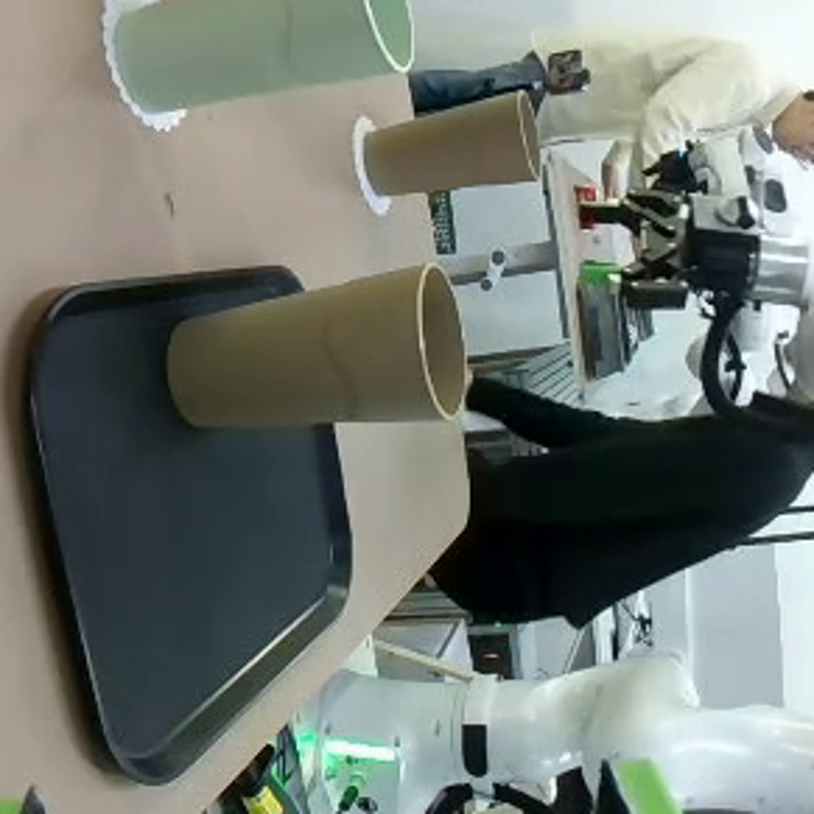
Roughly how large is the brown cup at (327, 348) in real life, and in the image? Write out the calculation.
Real size ≈ 16.9 cm
Edge pixels: (170, 360), (463, 339)
Size in pixels = √((463 - 170)² + (360 - 339)²) = 294 px
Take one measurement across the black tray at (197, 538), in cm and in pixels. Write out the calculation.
Real size ≈ 26.3 cm
Edge pixels: (147, 281), (237, 710)
Size in pixels = √((237 - 147)² + (710 - 281)²) = 438 px
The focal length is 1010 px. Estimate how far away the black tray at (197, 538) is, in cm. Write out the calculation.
Distance from the camera = focal length · real size / size in pixels = 1010 · 26.3 / 438 = 60.6 cm
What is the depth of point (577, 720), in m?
0.974
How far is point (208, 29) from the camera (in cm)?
52.4
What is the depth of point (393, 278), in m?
0.526
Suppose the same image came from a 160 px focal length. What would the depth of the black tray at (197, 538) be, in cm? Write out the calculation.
Distance from the camera = focal length · real size / size in pixels = 160 · 26.3 / 438 = 9.6 cm
